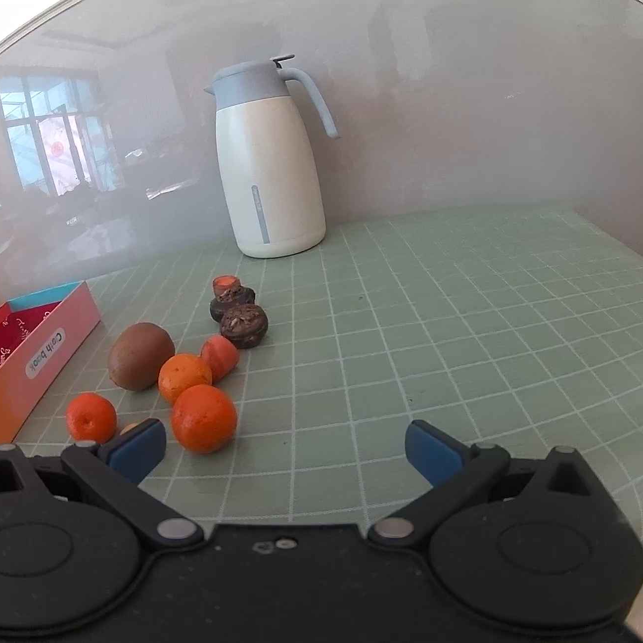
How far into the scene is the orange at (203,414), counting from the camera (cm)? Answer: 20.1 cm
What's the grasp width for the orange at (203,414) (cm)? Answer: 3.9 cm
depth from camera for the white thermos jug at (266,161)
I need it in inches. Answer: 16.1 in
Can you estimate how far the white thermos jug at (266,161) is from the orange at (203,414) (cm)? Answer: 32.9 cm
